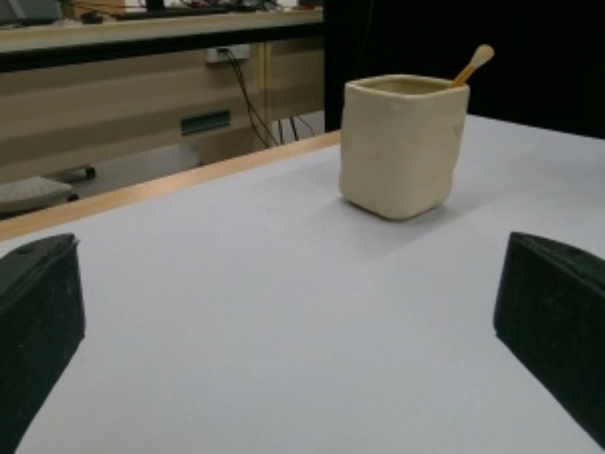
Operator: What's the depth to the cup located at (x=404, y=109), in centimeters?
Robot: 32.8
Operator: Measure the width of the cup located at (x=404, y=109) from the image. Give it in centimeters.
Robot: 9.7
